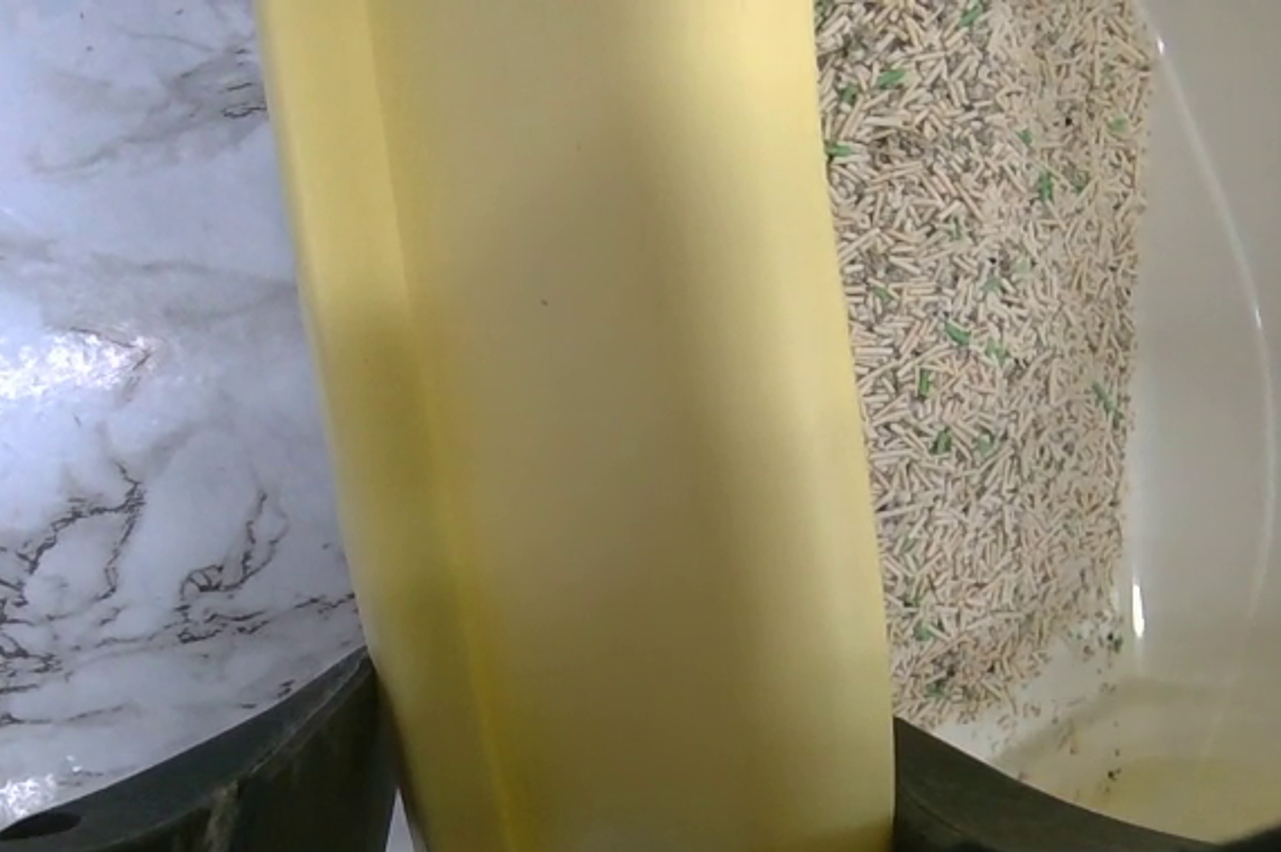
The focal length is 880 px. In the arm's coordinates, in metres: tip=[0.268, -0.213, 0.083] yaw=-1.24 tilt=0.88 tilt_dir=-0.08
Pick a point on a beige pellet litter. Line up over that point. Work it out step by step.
Beige pellet litter: at (1019, 525)
Spot straight below the gripper: (479, 606)
Offset right in the picture ≈ 0.158 m
Offset up in the picture ≈ 0.014 m
Picture right, in the arm's axes = (cos(yaw), sin(yaw)) = (cos(-1.24), sin(-1.24)) = (0.325, -0.946)
Picture up, in the arm's axes = (-sin(yaw), cos(yaw)) = (0.946, 0.325)
Move = offset right · picture right + offset up · picture up = 0.158 · (0.325, -0.946) + 0.014 · (0.946, 0.325) = (0.065, -0.145) m
Target = tip + move = (0.268, -0.213) + (0.065, -0.145) = (0.333, -0.358) m
Distance to move = √(0.065² + (-0.145)²) = 0.159 m
Lined up to begin with (within 0.02 m)? 0.159 ≥ 0.02, so no
